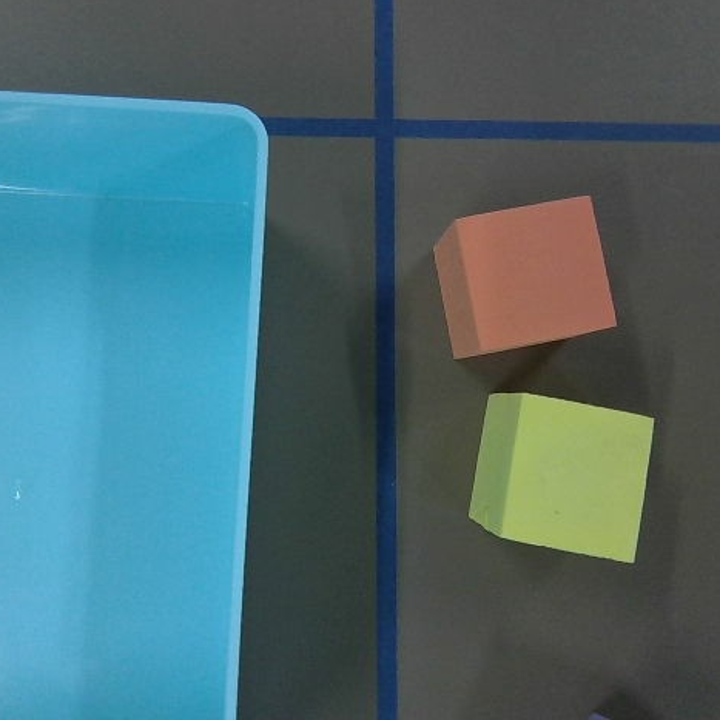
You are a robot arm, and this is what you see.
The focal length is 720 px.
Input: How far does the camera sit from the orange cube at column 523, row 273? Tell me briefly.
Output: Roughly 31.8 cm from the viewpoint.
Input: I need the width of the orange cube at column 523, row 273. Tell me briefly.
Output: I'd put it at 7.8 cm.
